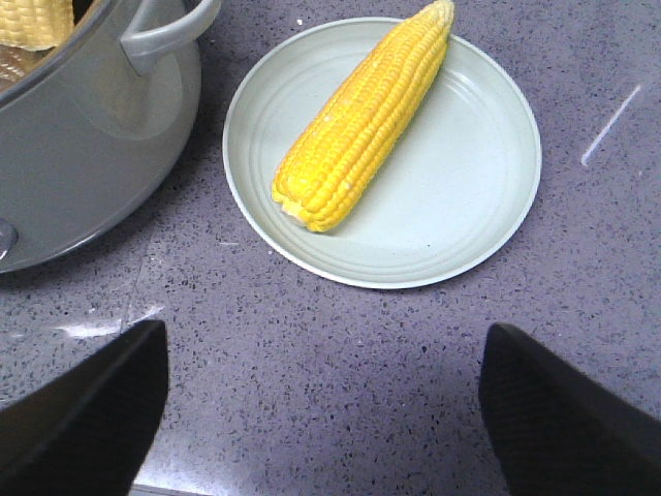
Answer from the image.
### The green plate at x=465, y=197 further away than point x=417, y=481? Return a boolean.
true

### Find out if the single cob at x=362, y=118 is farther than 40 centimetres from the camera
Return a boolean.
false

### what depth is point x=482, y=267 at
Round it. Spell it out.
thirty-two centimetres

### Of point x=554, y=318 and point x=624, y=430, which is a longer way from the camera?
point x=554, y=318

